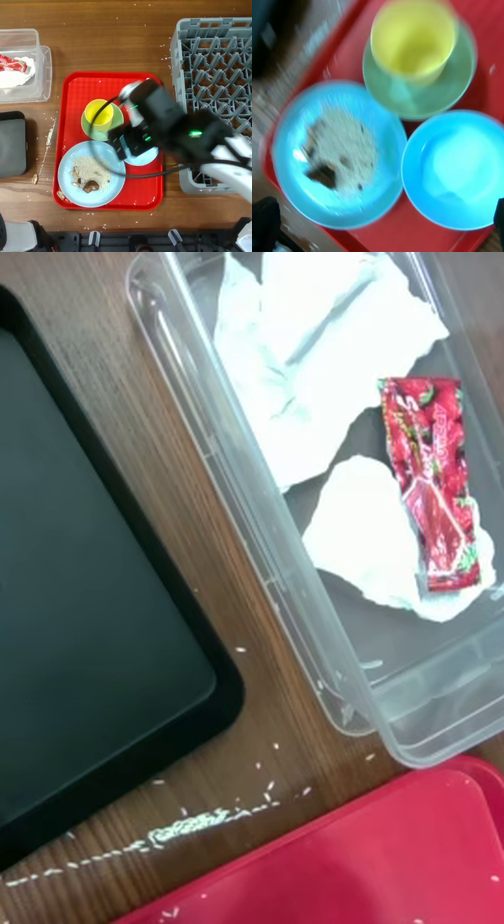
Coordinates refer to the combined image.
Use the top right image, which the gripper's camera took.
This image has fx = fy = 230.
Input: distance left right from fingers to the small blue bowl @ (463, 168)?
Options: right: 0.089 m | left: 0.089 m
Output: right: 0.089 m
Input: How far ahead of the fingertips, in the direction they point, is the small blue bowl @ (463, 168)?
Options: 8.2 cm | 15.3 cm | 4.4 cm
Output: 15.3 cm
